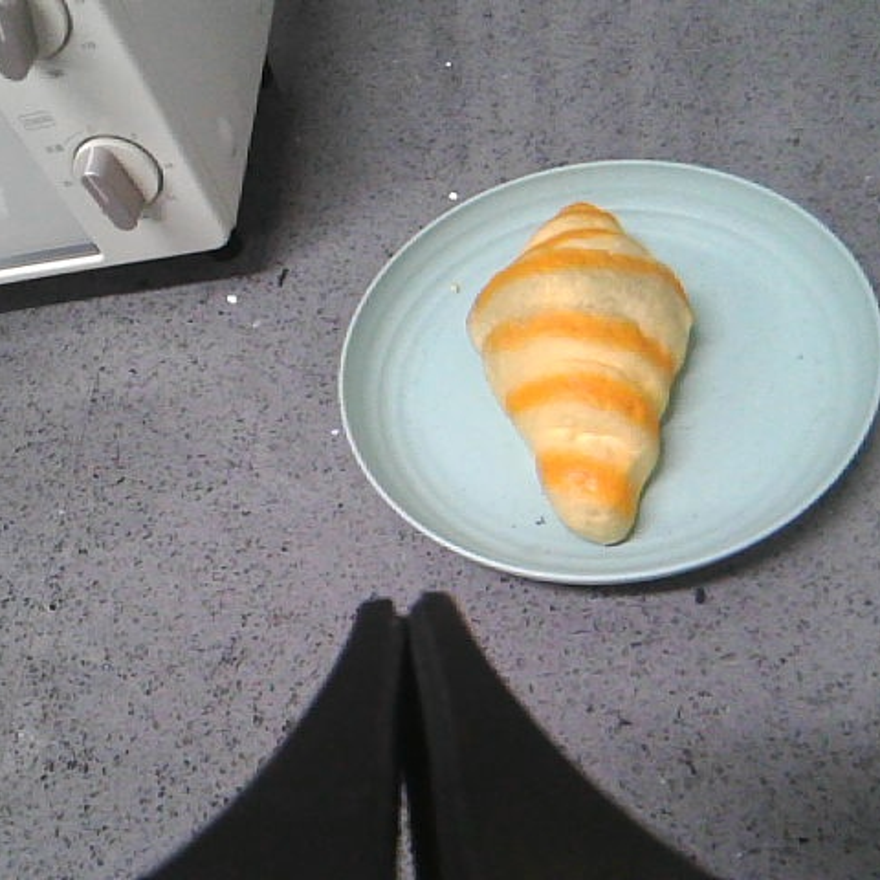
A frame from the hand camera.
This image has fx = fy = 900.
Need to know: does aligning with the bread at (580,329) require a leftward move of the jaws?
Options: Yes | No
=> No
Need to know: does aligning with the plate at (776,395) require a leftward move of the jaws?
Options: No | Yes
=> No
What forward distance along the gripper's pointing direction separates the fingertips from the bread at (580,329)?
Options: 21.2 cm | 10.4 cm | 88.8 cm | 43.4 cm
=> 21.2 cm
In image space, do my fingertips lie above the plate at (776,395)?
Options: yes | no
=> no
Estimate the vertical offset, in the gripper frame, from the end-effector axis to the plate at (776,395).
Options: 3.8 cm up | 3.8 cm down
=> 3.8 cm down
